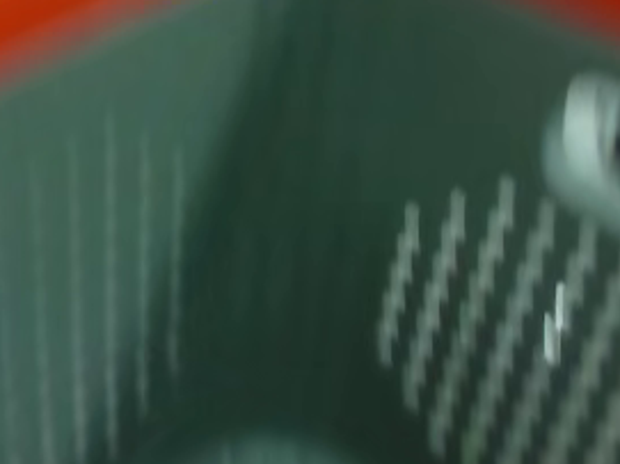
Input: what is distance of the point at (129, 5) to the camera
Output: 28.0 cm.
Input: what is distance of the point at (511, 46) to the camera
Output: 30.8 cm.
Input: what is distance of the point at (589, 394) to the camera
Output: 34.7 cm.
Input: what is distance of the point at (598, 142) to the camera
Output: 32.2 cm.
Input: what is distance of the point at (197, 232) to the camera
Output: 34.5 cm.
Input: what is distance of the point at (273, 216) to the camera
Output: 35.3 cm.
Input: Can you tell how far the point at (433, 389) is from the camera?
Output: 37.6 cm.
